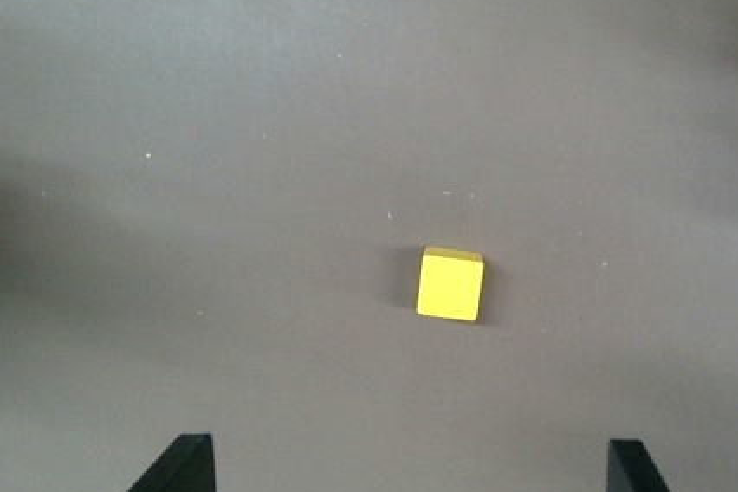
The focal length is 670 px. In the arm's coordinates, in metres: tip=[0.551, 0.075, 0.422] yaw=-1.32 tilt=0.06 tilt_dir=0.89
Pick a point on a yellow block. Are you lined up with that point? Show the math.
Yellow block: at (449, 286)
Going straight down, the gripper lands at: (462, 254)
Gap right in the image ≈ -0.010 m
Gap up in the image ≈ -0.023 m
Image right, in the arm's axes = (cos(yaw), sin(yaw)) = (cos(-1.32), sin(-1.32)) = (0.248, -0.969)
Image up, in the arm's axes = (-sin(yaw), cos(yaw)) = (0.969, 0.248)
Move = gap right * image right + gap up * image up = -0.010 * (0.248, -0.969) + (-0.023) * (0.969, 0.248) = (-0.025, 0.004) m
New position = tip + move = (0.551, 0.075) + (-0.025, 0.004) = (0.526, 0.079) m
Length of the move = sqrt((-0.025)^2 + 0.004^2) = 0.025 m
Lined up (within 0.02 m)? 0.025 >= 0.02, so no
